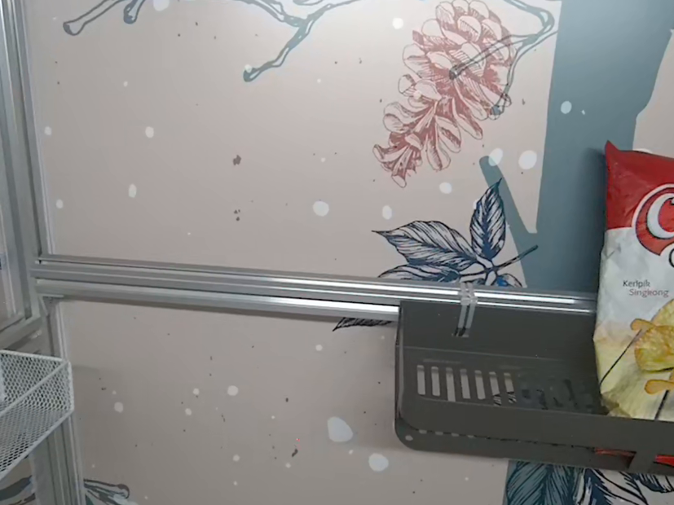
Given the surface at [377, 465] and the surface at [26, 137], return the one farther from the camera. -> surface at [377, 465]
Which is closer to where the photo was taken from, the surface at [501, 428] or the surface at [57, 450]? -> surface at [501, 428]
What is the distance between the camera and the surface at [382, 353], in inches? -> 24.5
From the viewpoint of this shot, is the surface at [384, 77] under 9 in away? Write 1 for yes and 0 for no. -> 0
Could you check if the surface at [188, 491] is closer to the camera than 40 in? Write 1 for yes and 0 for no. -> 1
